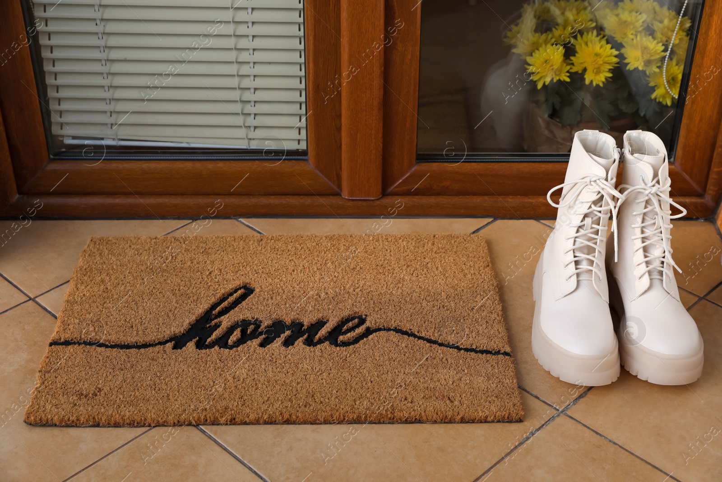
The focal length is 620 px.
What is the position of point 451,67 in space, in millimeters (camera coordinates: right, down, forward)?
(212, -409, 1454)

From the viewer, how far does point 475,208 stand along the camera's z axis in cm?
154

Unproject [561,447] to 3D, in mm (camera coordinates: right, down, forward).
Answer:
(317, 327, 976)

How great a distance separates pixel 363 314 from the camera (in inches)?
47.8

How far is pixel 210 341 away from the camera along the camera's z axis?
115 centimetres

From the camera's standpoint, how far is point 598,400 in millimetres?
1056

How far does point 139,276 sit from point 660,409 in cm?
103

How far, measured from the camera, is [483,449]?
97cm

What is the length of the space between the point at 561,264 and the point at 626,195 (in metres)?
0.16

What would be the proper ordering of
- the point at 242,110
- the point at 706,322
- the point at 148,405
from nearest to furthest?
the point at 148,405
the point at 706,322
the point at 242,110

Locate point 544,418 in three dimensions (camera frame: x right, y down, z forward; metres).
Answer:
(0.30, 0.29, 1.02)

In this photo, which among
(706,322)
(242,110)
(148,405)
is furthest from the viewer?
(242,110)

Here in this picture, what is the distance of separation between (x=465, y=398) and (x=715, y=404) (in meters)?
0.43

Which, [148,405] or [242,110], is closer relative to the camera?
[148,405]

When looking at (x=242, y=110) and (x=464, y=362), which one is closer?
(x=464, y=362)

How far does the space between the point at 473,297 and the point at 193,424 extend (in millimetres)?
595

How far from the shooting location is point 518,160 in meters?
1.53

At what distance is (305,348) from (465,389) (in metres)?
0.30

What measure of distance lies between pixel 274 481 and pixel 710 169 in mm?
1258

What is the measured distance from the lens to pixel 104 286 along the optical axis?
50.4 inches

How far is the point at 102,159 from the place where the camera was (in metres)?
1.51

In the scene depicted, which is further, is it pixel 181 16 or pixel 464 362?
pixel 181 16

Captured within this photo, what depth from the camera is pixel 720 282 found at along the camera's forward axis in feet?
4.39
